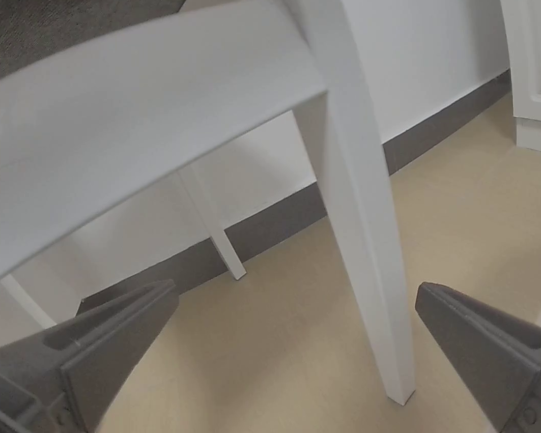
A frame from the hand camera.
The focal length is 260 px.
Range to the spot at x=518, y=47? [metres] The camera is 0.335 metres from the spot at x=518, y=47.
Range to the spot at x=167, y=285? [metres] The camera is 0.101 metres from the spot at x=167, y=285.
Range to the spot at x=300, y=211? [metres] The camera is 0.588 metres from the spot at x=300, y=211.
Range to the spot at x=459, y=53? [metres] The camera is 0.564 metres from the spot at x=459, y=53.
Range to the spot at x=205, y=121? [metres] The camera is 0.067 metres from the spot at x=205, y=121.
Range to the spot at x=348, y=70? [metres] The camera is 0.085 metres from the spot at x=348, y=70.
